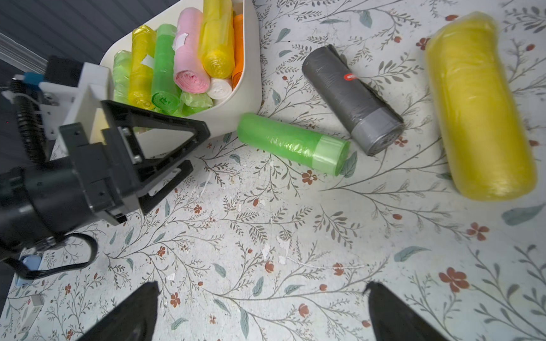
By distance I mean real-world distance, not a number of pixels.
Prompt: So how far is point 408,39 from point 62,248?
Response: Somewhere around 723 mm.

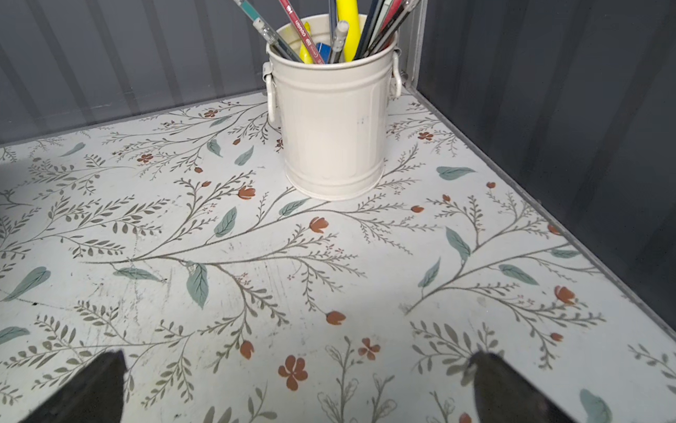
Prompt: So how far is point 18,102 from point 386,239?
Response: Somewhere around 444 mm.

